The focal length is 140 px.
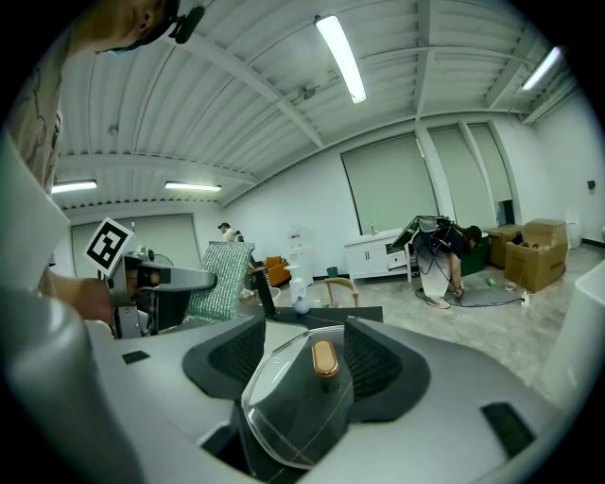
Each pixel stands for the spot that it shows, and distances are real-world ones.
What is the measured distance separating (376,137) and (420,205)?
5.024 feet

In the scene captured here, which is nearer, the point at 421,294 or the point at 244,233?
the point at 421,294

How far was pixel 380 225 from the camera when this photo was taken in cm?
246.5

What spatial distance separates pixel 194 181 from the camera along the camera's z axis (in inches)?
105.24

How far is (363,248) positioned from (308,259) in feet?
4.117

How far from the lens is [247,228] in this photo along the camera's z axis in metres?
3.926

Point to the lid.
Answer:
[285, 417]

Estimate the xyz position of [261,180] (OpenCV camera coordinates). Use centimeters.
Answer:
(-103.2, -169.0, 326.0)

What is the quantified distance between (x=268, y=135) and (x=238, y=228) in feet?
9.198

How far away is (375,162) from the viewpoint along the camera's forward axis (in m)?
2.313

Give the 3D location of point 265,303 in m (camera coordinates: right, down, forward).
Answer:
(-0.143, 0.210, 0.510)

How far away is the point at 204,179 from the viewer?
274.2 centimetres

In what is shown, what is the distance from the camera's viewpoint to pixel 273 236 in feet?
11.552

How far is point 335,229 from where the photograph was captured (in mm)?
2823

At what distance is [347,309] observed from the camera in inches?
16.85

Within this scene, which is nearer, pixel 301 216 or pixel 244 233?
pixel 301 216

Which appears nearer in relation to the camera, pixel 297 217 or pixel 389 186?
pixel 389 186

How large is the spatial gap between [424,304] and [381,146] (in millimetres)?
2782
